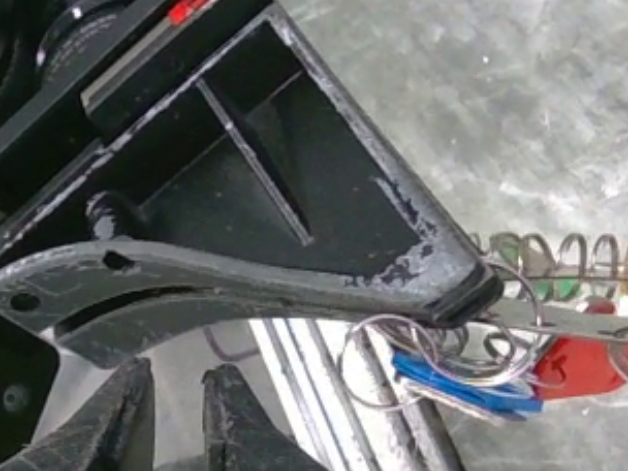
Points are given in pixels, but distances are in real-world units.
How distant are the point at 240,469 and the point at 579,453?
342 mm

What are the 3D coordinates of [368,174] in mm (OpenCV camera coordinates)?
(10, -12, 163)

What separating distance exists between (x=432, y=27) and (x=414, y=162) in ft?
0.244

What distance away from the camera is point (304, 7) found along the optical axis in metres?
0.526

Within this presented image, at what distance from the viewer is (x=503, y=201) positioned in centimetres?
43.2

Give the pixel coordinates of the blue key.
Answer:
(463, 383)

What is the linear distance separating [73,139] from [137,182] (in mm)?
24

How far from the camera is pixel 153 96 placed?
0.185m

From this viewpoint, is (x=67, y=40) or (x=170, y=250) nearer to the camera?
(x=170, y=250)

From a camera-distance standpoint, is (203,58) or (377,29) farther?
(377,29)

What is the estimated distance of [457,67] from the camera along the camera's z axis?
0.455 meters

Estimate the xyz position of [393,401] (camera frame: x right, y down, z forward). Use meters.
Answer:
(0.043, 0.092, 0.454)

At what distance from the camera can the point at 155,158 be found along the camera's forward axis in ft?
0.622

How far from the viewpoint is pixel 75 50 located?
212 millimetres

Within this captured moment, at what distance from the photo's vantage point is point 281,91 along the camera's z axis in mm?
188

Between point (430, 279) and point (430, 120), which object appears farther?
point (430, 120)

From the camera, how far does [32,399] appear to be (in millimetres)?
240

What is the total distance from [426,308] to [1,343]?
0.474ft
